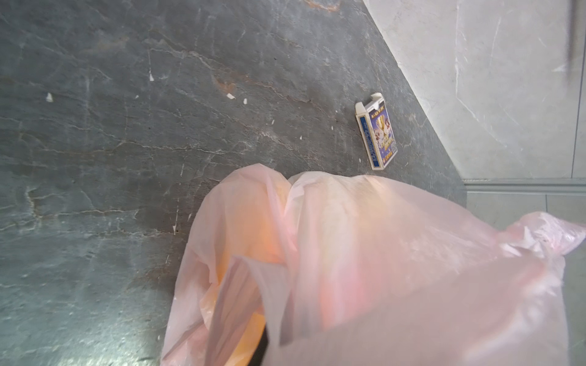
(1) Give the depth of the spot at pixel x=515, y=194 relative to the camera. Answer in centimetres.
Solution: 67.3 centimetres
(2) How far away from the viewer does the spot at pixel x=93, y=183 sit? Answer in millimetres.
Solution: 127 millimetres
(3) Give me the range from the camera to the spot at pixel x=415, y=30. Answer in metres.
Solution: 0.367 metres
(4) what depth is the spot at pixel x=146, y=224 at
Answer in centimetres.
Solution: 14.3 centimetres
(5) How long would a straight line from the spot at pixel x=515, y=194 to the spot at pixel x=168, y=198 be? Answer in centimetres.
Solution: 97.8 centimetres
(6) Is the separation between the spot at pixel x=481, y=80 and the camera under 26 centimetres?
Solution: no
